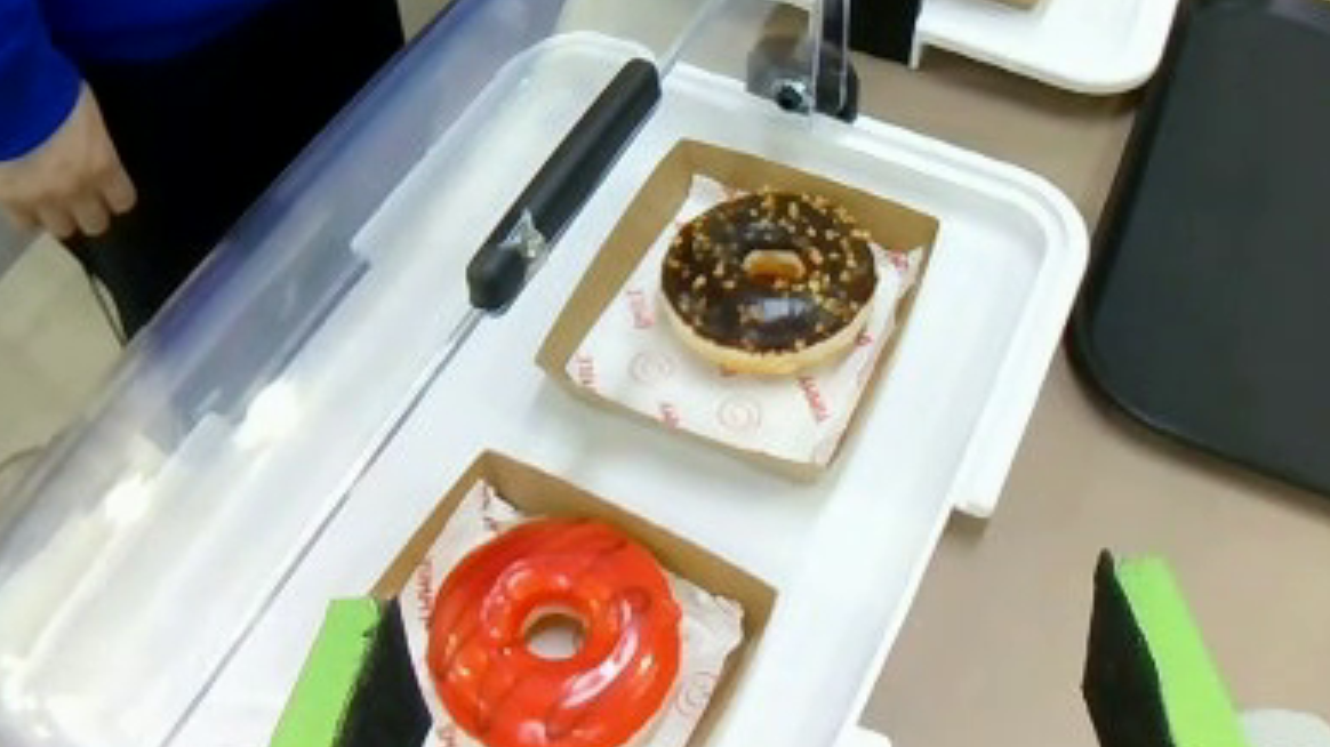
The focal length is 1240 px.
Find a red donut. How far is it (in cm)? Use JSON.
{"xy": [543, 711], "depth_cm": 39.9}
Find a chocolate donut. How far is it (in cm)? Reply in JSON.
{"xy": [772, 268], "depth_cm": 53.6}
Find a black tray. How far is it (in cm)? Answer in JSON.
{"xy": [1328, 299], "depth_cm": 54.6}
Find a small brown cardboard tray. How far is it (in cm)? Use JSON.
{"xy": [536, 491], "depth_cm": 46.8}
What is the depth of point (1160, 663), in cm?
11.0
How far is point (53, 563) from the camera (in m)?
0.299
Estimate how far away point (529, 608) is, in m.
0.427
